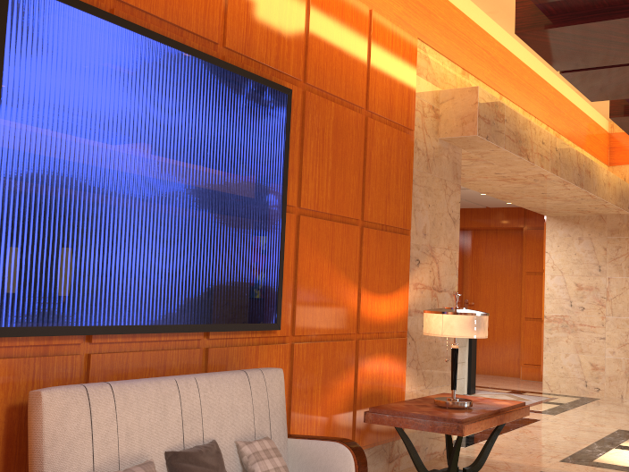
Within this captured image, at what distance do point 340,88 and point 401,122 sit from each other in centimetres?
91

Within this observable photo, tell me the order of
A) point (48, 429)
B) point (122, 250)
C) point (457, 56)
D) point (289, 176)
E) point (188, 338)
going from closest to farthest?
1. point (48, 429)
2. point (122, 250)
3. point (188, 338)
4. point (289, 176)
5. point (457, 56)

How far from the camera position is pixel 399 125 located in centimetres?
616

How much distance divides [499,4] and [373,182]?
112 inches

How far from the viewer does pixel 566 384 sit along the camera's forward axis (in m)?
12.0

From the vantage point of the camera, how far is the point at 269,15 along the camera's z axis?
4.71m

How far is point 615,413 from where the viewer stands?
32.8 ft

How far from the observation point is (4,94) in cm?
316

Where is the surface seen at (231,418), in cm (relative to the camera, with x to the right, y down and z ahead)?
(-41, 90, 394)

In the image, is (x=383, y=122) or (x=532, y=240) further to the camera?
(x=532, y=240)

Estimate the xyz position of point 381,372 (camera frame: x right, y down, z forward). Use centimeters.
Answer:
(49, 101, 585)

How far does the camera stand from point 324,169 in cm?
522

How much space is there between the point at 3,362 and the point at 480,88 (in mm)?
4702

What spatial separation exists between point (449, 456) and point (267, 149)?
2807mm

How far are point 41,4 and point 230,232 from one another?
1.54 m

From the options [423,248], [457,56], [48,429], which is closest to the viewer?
[48,429]

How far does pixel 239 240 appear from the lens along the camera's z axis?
4.39 meters

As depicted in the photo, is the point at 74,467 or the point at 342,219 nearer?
the point at 74,467

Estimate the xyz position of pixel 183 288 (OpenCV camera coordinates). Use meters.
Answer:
(-0.66, 0.26, 4.02)

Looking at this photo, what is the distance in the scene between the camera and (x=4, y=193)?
3167 millimetres

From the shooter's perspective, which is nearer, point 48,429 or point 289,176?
point 48,429

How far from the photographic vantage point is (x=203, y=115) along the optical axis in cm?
414

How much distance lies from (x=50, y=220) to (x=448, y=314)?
2905 millimetres
